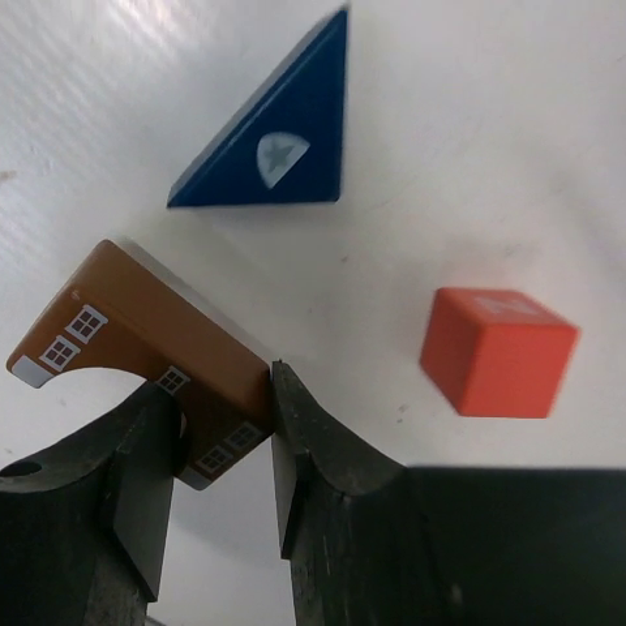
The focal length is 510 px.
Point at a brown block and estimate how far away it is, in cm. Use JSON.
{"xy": [116, 318], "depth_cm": 11.1}
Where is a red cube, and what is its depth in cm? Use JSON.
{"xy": [496, 351], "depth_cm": 14.0}
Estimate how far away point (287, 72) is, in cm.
11.1
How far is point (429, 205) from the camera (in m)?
0.15
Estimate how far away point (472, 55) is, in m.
0.14
